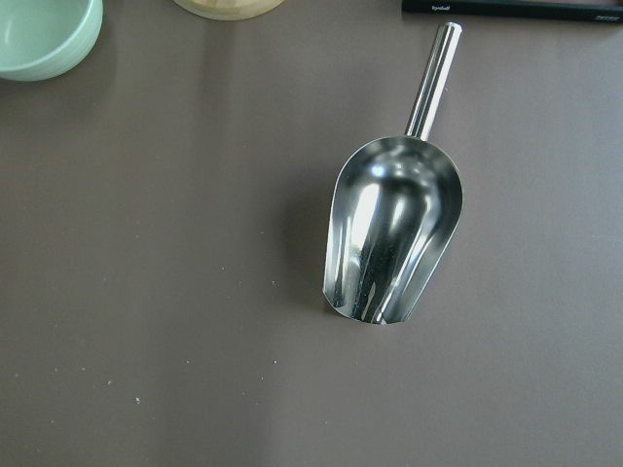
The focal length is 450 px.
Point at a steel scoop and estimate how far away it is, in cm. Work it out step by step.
Location: (399, 192)
Endpoints: (358, 319), (456, 24)
Size in pixels = √((456 − 358)² + (319 − 24)²) = 311 px
True size ≈ 23.7 cm
Depth = focal length × true size / size in pixels = 450 × 23.7 / 311 = 34.3 cm
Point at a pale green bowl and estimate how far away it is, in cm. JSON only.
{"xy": [49, 36], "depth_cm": 40.1}
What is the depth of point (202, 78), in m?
0.398
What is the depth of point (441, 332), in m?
0.359
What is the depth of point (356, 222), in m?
0.355
